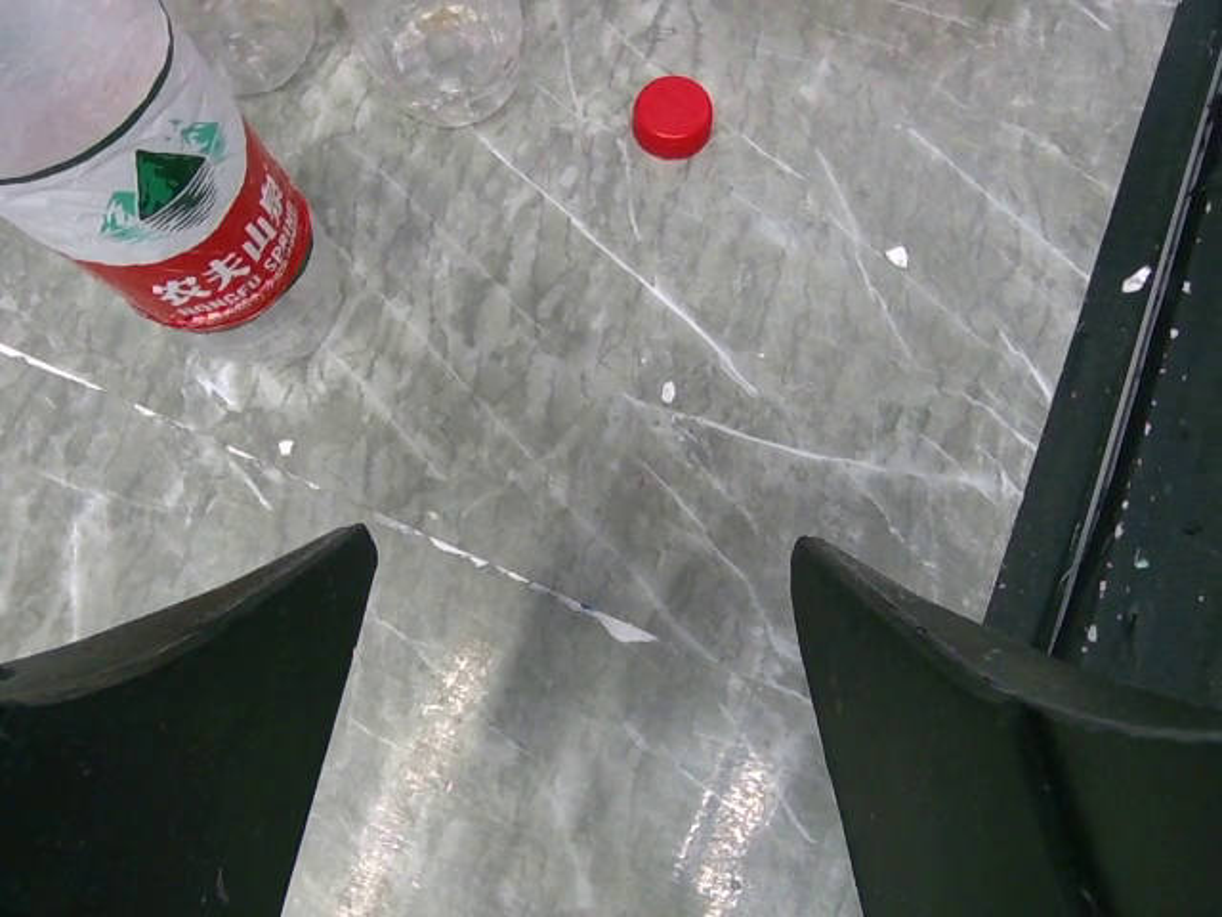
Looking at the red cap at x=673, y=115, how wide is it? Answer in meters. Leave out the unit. 0.031
